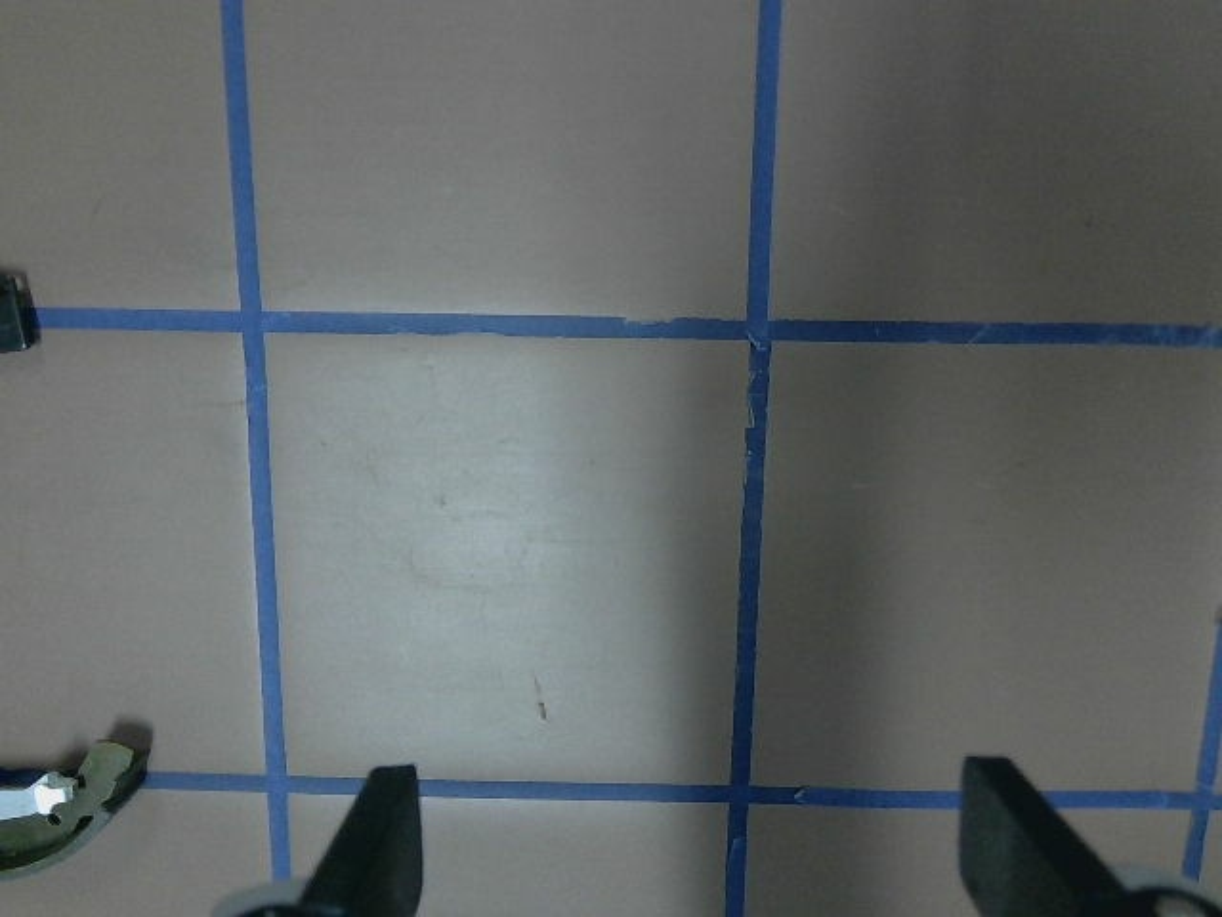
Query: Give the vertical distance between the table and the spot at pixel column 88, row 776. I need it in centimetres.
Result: Approximately 2.0 centimetres.
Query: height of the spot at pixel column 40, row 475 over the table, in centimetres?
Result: Approximately 0.0 centimetres.
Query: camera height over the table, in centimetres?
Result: Approximately 42.2 centimetres.
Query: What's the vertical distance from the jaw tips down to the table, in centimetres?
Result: Approximately 27.5 centimetres.
